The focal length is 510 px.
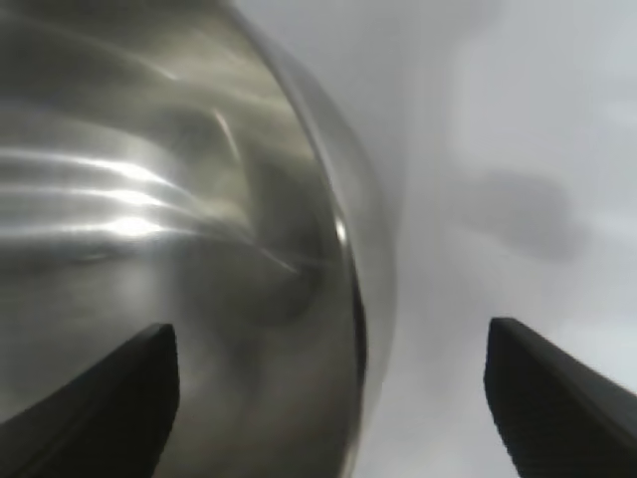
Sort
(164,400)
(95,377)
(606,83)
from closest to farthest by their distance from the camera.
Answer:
(95,377) → (164,400) → (606,83)

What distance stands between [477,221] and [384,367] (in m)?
0.075

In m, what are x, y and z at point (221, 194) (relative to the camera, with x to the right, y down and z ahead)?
(-0.049, -0.016, 0.247)

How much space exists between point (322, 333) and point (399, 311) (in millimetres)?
35

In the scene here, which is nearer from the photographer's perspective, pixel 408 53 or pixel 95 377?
pixel 95 377

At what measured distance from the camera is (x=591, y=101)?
0.600 feet

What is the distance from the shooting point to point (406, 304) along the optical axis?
0.718 feet

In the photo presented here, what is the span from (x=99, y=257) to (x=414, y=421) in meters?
0.168

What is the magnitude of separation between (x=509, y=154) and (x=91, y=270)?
19.9 centimetres

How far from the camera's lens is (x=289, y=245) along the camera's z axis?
0.767 ft

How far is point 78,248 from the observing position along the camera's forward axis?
250mm

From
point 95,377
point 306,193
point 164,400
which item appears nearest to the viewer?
point 95,377

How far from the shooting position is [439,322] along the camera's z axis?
21.2 cm

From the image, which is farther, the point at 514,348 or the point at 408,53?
the point at 408,53

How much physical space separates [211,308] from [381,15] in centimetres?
15.7

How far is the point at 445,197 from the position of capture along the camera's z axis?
0.209 metres

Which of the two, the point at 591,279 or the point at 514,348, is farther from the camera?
the point at 591,279

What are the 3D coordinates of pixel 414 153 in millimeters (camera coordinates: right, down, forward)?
(39, -31, 215)

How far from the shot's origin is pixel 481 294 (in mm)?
204

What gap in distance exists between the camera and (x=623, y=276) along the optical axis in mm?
181

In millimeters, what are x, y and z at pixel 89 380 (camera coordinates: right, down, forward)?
(-41, 27, 92)

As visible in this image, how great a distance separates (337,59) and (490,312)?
4.99 inches

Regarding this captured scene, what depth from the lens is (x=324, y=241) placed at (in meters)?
0.224
